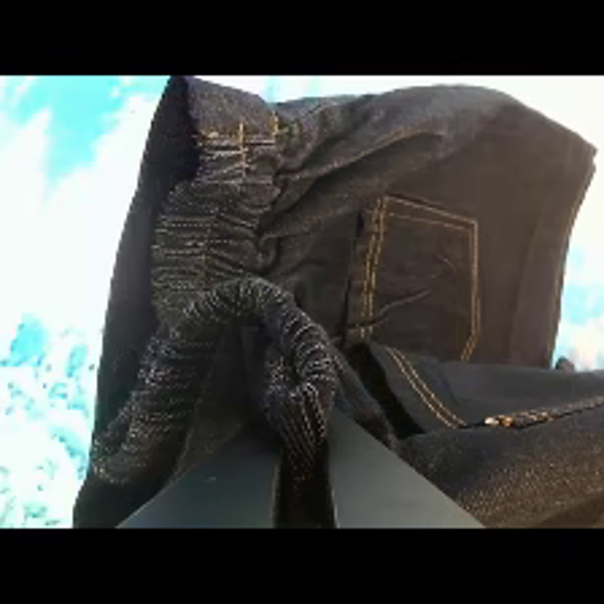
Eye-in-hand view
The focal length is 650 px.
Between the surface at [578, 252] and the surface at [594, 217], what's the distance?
0.055m
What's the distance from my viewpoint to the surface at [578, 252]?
0.667m
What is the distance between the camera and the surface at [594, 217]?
0.692m
